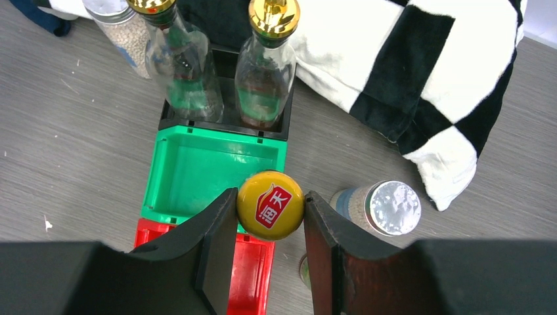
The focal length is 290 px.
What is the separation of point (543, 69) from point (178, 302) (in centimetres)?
71.6

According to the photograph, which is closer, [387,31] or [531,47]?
[387,31]

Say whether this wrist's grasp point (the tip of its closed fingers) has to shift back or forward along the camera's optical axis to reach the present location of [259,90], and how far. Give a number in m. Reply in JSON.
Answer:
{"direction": "forward", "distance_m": 0.113}

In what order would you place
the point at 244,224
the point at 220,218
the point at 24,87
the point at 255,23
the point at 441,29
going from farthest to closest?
the point at 24,87 → the point at 441,29 → the point at 255,23 → the point at 244,224 → the point at 220,218

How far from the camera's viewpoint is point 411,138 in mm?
370

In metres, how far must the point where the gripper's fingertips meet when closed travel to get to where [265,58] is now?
0.129

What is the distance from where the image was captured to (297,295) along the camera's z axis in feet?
1.341

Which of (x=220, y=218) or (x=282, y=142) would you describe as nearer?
(x=220, y=218)

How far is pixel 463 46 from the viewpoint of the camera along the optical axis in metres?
0.301

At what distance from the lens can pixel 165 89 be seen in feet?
0.926

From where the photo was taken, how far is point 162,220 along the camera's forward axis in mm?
334

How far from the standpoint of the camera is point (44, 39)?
43.6 centimetres

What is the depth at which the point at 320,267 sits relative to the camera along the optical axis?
9.3 centimetres

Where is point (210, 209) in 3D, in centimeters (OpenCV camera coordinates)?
(-2.5, 1.9, 11.2)

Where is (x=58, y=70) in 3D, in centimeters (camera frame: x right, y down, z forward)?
(-33.1, -13.9, 43.0)

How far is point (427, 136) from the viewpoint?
1.185ft

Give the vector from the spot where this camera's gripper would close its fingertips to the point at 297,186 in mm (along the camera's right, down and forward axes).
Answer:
(13, -6, -14)

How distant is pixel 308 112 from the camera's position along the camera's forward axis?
1.503ft

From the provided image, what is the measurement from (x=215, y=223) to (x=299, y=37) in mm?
298

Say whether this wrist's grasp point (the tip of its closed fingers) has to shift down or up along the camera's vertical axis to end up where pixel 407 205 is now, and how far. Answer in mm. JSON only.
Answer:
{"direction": "down", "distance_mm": 28}

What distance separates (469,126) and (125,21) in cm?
41.7

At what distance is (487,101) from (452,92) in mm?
46

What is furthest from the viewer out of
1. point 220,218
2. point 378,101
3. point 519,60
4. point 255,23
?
point 519,60

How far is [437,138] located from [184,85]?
12.13 inches

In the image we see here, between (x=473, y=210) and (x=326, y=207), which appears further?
(x=473, y=210)

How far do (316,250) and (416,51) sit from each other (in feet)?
0.956

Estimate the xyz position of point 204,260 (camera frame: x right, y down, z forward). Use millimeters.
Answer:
(-19, 27, 78)
